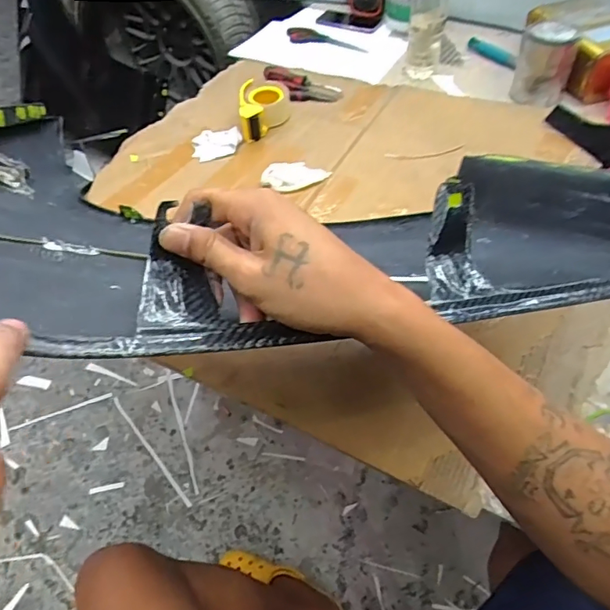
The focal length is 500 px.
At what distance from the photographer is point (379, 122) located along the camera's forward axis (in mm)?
1027

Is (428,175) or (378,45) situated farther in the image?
(378,45)

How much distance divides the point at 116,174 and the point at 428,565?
0.978 metres

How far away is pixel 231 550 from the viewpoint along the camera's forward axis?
1.027 metres

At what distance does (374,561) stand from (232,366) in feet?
1.952

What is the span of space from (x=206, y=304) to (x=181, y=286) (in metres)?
0.018

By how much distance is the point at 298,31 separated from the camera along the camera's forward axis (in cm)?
132.2

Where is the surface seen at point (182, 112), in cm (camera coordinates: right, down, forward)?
(-26.7, -42.1, 110.0)

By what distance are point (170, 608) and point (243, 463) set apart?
0.577 metres

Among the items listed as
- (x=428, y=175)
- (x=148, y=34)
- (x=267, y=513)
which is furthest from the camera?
(x=148, y=34)

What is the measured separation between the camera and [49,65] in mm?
1984

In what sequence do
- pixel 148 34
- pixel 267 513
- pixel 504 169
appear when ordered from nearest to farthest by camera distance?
1. pixel 504 169
2. pixel 267 513
3. pixel 148 34

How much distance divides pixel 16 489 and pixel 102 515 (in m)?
0.217

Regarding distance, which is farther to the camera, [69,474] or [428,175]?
[69,474]

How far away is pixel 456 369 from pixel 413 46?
3.470 feet

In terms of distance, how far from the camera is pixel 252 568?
0.952 metres

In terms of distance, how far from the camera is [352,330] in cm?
26.8

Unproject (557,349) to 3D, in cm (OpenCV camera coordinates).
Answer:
(33.2, 5.9, 66.4)

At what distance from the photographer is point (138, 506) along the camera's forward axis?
1.104 meters

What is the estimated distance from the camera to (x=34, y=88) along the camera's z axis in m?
2.028

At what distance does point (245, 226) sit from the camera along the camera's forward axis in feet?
0.938

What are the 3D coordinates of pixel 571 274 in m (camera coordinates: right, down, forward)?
(0.232, -0.027, 0.440)
